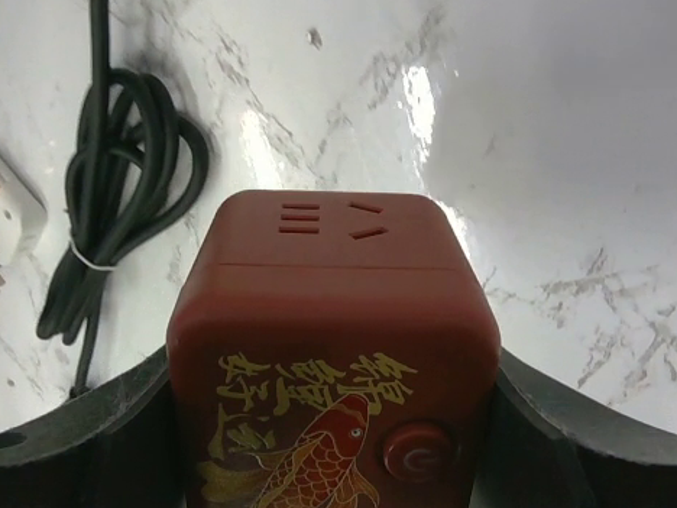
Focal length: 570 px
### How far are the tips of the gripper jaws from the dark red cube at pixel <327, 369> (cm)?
Approx. 5.8cm

